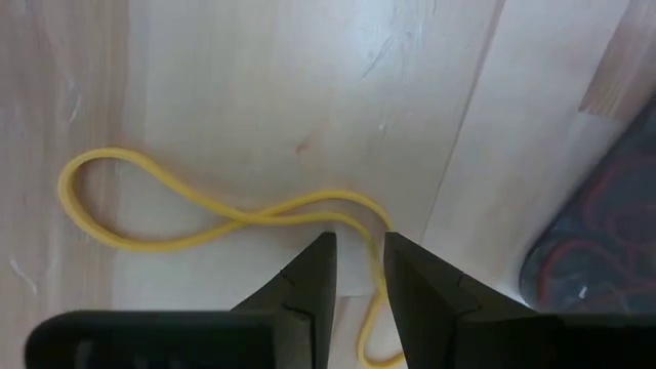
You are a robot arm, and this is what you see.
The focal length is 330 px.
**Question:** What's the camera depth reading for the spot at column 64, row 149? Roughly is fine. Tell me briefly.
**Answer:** 3 inches from the camera.

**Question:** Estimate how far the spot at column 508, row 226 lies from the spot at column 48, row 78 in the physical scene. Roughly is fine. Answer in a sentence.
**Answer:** The distance is about 6 inches.

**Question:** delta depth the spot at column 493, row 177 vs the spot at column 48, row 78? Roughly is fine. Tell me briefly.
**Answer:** by 2 inches

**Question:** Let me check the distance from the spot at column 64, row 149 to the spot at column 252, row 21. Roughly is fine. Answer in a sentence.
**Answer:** I'd say 2 inches.

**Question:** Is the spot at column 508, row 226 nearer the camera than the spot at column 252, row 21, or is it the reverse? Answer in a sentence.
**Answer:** The spot at column 252, row 21 is closest.

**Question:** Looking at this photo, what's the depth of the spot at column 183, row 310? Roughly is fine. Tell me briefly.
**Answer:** About 4 inches from the camera.

